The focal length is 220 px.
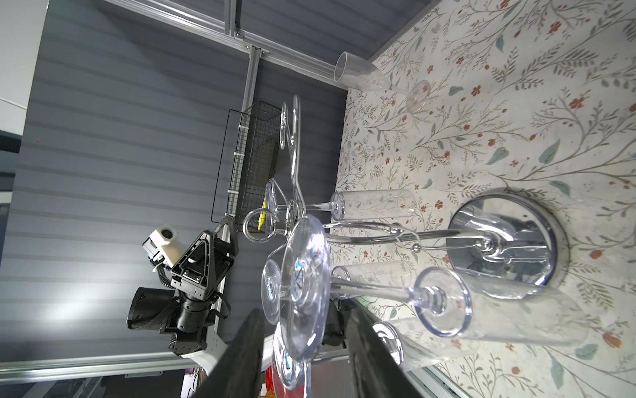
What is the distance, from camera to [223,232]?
0.483 metres

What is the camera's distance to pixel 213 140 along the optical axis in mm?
766

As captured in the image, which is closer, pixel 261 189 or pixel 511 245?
pixel 511 245

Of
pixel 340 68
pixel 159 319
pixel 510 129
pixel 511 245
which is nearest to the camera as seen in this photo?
pixel 511 245

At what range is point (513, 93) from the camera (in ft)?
1.123

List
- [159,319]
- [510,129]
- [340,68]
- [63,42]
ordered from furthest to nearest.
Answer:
[63,42] > [340,68] > [159,319] > [510,129]

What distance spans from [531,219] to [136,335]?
1.000 metres

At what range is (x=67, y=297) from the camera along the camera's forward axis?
0.643 metres

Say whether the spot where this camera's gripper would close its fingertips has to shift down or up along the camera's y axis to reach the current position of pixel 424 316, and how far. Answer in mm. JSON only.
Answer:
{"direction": "down", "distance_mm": 33}

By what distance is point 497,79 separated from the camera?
367 mm

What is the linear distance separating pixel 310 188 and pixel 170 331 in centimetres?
60.5

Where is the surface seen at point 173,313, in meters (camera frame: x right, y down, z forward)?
(-0.238, 0.200, 0.398)

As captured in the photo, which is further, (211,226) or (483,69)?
(211,226)

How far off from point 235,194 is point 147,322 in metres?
0.446

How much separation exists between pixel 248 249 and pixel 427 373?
599 mm

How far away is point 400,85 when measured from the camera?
59.3 centimetres

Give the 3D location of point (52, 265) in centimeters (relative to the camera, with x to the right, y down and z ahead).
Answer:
(-71.9, 18.9, 63.0)

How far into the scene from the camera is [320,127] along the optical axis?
2.944ft

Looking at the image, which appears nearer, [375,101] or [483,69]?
[483,69]

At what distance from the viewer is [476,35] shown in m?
0.411

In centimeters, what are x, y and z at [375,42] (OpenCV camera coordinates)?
(22.6, -46.1, 72.5)

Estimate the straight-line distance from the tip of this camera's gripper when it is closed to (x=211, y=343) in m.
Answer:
0.534

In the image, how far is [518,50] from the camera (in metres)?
0.344

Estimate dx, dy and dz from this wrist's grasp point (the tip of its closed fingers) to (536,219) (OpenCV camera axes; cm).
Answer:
(29.5, -2.0, 18.9)

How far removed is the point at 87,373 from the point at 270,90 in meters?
0.996

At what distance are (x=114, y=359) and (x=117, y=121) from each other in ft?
2.219

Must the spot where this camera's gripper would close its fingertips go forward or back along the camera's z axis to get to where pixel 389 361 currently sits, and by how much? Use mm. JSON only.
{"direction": "back", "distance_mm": 30}
